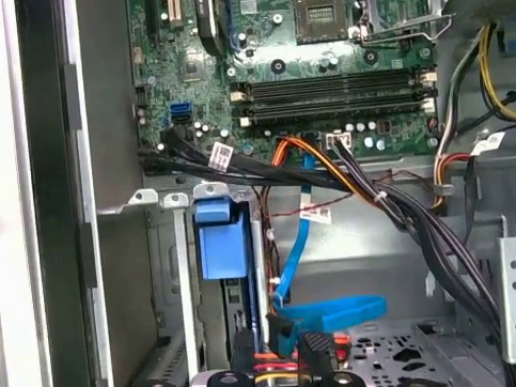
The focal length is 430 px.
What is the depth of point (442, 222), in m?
0.28
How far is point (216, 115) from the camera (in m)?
0.35
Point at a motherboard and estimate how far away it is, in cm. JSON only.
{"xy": [270, 33], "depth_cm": 34.6}
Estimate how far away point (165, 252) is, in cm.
36.7
